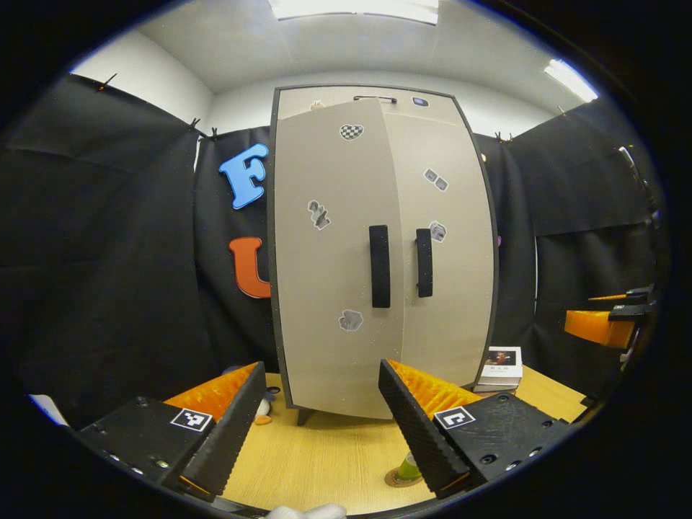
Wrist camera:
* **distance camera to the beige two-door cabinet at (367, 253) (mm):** 387
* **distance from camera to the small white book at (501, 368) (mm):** 531
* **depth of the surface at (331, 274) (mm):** 403
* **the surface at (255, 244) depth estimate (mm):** 1011
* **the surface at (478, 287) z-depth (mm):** 441
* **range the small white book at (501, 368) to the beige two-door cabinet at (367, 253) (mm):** 632
